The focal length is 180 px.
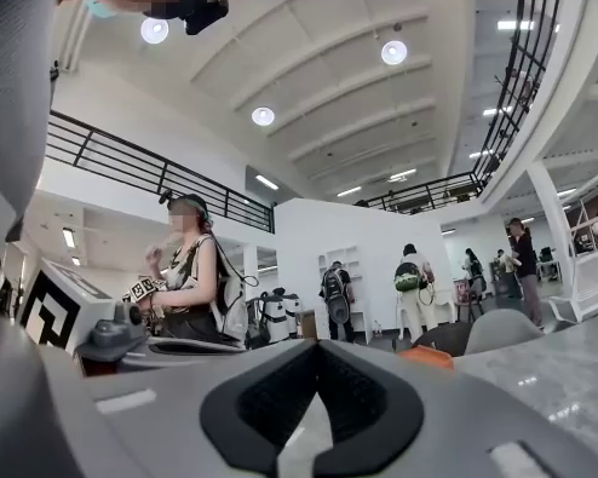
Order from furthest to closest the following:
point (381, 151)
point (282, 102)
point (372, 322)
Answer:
point (381, 151) > point (282, 102) > point (372, 322)

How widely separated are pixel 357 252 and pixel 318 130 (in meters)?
4.432

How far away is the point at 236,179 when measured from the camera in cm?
472.1

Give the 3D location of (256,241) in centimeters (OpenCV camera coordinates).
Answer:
(-105.3, 5.4, 445.5)

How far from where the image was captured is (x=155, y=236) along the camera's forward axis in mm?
3303

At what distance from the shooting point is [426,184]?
14.345ft

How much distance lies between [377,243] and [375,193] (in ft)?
18.684

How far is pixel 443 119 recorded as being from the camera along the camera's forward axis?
4097 millimetres

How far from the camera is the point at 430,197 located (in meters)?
4.403

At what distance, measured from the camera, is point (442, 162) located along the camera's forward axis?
5.563 m

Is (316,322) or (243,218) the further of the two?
(243,218)

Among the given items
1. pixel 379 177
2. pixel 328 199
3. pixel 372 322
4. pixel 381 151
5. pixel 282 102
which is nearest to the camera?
pixel 372 322

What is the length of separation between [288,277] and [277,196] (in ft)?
13.327

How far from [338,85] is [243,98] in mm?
2591

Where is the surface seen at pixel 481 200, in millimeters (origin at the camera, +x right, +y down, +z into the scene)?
(4584, -1077, 3316)

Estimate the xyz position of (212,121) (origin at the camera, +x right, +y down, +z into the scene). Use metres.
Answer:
(-2.292, -3.047, 4.181)

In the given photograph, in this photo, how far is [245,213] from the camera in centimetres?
486.0

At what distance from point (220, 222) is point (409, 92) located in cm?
632.1

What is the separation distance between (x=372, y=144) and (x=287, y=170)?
128.79 inches

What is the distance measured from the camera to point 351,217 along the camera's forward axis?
3.795 m

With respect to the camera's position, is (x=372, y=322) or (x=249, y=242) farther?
(x=249, y=242)

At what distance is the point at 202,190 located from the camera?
371.1cm

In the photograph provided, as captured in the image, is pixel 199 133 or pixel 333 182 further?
pixel 333 182
